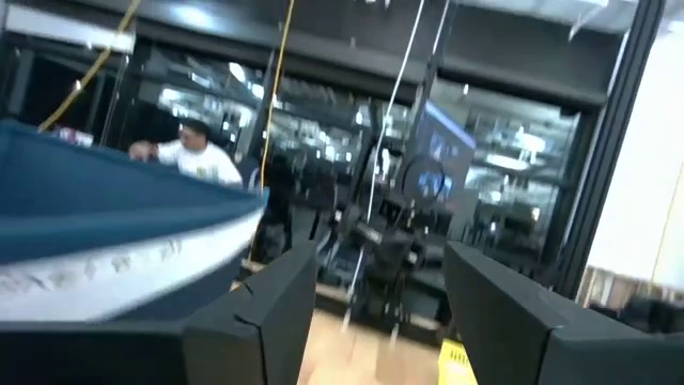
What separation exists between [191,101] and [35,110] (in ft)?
4.002

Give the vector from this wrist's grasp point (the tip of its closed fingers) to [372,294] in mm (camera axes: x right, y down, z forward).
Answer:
(49, 193, 638)

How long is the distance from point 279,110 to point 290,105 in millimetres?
114

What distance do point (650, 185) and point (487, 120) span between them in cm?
98.3

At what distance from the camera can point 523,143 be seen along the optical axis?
2.390 metres

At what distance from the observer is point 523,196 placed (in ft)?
7.786

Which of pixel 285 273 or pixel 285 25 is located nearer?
pixel 285 273

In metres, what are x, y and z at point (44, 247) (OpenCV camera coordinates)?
(-0.065, 0.011, 0.074)

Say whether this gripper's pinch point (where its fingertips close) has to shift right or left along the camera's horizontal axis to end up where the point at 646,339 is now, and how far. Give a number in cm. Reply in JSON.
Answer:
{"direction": "right", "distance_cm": 2.8}

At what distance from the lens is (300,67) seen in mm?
2365

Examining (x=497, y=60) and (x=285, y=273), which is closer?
(x=285, y=273)

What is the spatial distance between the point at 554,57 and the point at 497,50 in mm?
353

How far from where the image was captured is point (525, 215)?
2.358 m

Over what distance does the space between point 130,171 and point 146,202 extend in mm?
33

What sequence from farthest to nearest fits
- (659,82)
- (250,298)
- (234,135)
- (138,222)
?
(234,135), (659,82), (138,222), (250,298)

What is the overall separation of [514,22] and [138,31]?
265.7 centimetres

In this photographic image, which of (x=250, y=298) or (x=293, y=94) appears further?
(x=293, y=94)

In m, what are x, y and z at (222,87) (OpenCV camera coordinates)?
(-0.942, -0.841, 2.651)

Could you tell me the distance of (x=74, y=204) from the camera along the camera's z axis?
27.9 centimetres

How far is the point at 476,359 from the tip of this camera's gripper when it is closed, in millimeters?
40

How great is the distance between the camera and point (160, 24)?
2528mm

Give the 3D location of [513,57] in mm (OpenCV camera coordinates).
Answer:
(1080, -894, 2204)

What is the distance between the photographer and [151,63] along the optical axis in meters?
2.681

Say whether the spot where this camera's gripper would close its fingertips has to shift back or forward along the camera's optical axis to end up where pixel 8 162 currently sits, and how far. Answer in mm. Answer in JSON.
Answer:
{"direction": "forward", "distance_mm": 182}

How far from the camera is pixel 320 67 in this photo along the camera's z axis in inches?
92.48

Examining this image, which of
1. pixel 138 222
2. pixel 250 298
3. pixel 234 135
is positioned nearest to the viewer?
pixel 250 298

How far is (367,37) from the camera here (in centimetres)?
231.7
